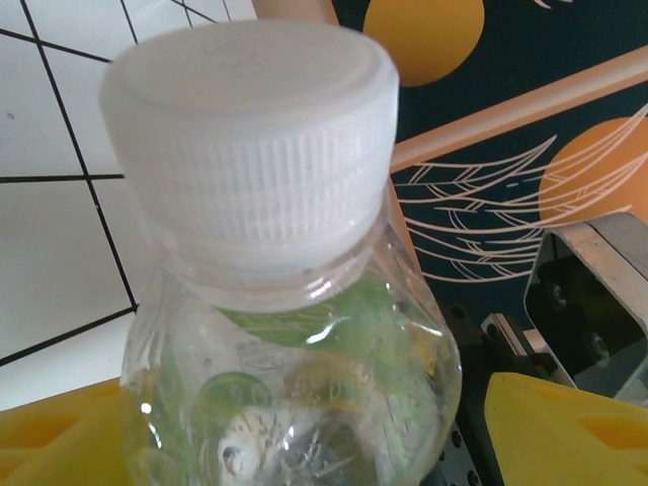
Prompt: camera to the point at [611, 412] distance pls
Measure in meters. A rough figure will do.
Response: The camera is 0.07 m from the point at [611, 412].

Prompt: camera to the point at [415, 35] distance pls
Measure in meters. A rough figure will do.
Response: The camera is 0.61 m from the point at [415, 35].

Prompt: camera to the point at [559, 65] distance pls
Measure in meters. A rough figure will do.
Response: The camera is 0.55 m from the point at [559, 65].

Prompt: camera to the point at [471, 203] distance pls
Measure in meters. A rough figure will do.
Response: The camera is 0.63 m from the point at [471, 203].

Prompt: camera to the point at [378, 33] distance pls
Measure in meters. A rough figure will do.
Response: The camera is 0.63 m from the point at [378, 33].

